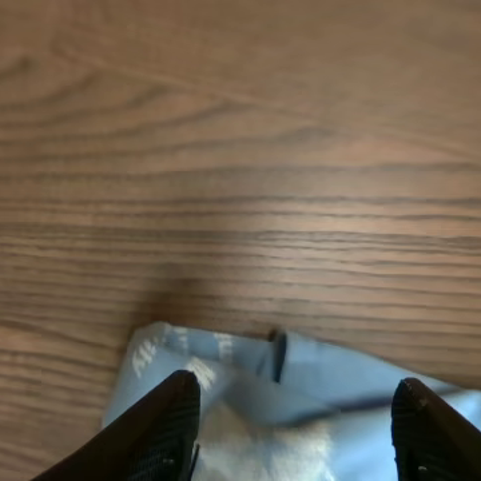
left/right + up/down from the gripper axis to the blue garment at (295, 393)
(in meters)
0.001 to the left, 0.083 down

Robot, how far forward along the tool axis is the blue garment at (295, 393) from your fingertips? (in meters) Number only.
0.083

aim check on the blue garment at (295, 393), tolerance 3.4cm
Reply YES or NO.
NO

